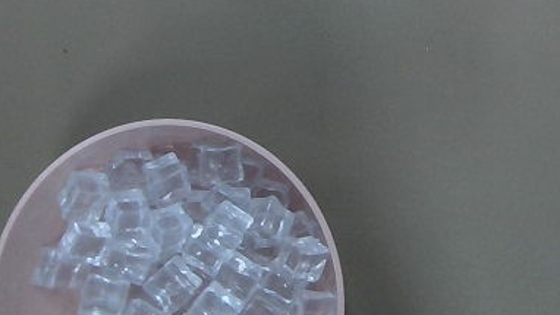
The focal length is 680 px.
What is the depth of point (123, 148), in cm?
40.3
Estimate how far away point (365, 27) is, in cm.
47.5
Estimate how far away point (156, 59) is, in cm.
48.4
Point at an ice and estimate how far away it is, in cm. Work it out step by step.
Pixel: (173, 283)
Endpoints: (156, 302), (190, 268)
Apparent size = sqrt((190 - 156)**2 + (302 - 268)**2) = 48 px
True size ~ 2.9 cm
Depth = focal length * true size / apparent size = 680 * 2.9 / 48 = 41.1 cm
